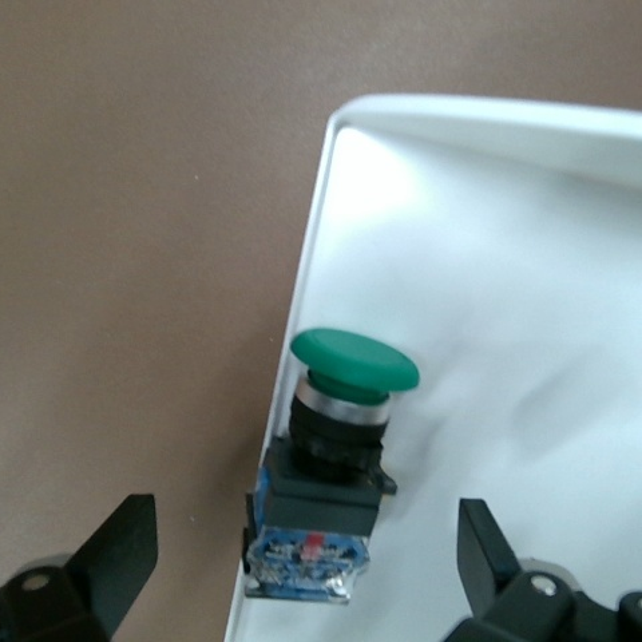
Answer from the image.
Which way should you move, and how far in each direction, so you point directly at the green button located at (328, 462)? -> Right by 0.5 cm and up by 1.6 cm.
